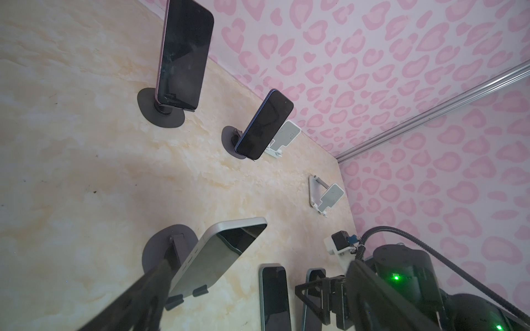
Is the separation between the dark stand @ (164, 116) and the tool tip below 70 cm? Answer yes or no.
yes

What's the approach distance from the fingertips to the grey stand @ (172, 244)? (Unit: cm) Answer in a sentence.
For the fingertips to be even with the grey stand @ (172, 244), the arm must advance 13.6 cm.

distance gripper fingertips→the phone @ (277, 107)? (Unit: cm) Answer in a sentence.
Distance from the claw tips to the phone @ (277, 107) is estimated at 33.1 cm.

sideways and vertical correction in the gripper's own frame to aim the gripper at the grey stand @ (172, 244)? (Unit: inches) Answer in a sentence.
It's 4.9 in left and 5.2 in down in the gripper's frame.

